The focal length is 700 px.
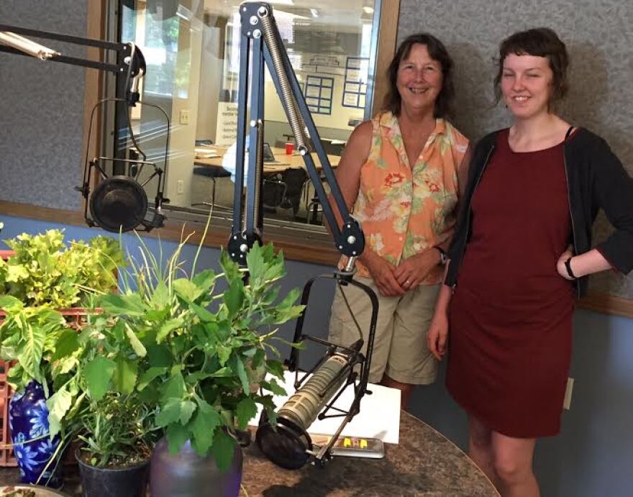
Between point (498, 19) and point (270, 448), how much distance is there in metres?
1.74

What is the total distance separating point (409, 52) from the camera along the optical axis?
2074 mm

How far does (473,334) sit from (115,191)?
1.09m

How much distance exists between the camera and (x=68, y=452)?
1.01 m

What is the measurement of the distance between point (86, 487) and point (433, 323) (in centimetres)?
135

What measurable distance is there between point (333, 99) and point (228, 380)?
1829mm

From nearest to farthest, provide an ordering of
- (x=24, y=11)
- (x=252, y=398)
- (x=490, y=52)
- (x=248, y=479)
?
(x=252, y=398) < (x=248, y=479) < (x=490, y=52) < (x=24, y=11)

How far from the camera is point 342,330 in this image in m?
2.12

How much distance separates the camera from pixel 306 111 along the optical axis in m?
1.08

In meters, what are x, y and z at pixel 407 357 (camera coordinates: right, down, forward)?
(0.28, 0.33, 2.14)

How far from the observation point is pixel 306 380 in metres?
1.22

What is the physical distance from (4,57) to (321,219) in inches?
58.2

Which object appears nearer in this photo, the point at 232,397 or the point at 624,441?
the point at 232,397

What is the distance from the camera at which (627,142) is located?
2.18m

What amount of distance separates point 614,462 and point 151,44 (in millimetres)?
2280

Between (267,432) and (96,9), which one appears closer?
(267,432)

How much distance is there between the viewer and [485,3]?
2.28 m

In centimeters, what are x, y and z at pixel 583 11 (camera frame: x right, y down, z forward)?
(84, -74, 219)

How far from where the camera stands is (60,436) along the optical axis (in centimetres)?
97

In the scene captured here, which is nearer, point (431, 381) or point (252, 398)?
point (252, 398)

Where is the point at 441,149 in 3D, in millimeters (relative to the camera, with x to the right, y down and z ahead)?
(370, -294, 2068)

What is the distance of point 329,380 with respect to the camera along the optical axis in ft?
3.66

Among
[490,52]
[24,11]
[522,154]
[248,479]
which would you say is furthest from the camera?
[24,11]
